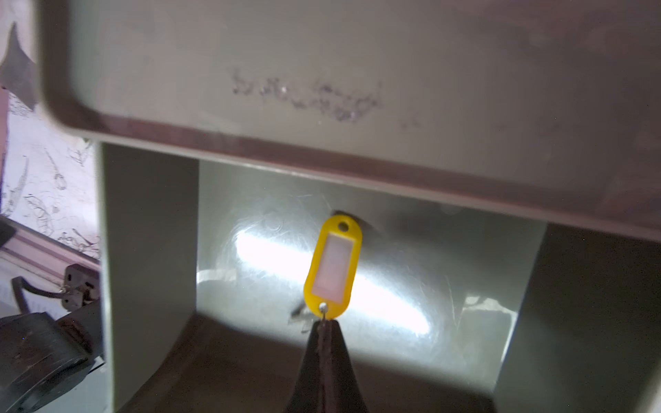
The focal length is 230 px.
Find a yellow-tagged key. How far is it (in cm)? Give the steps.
Position in the image: (329, 283)
Opposite edges: (311, 260), (355, 272)
Size in pixels = √((355 - 311)² + (272 - 260)²) = 46 px
True size ≈ 2.3 cm
Distance = focal length · true size / size in pixels = 230 · 2.3 / 46 = 11.5 cm
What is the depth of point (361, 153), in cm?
6.6
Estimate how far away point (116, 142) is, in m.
0.07
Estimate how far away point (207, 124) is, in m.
0.07
